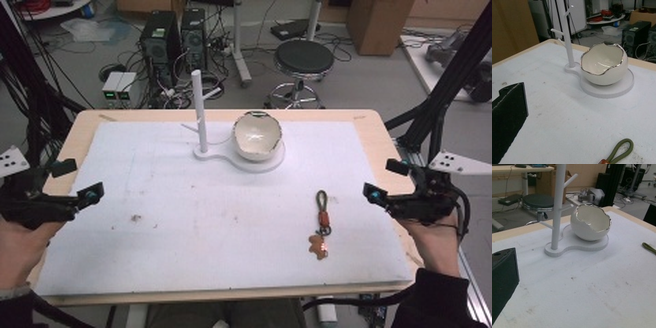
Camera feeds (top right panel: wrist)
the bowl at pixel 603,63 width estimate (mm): 129
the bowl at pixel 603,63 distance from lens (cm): 45.9
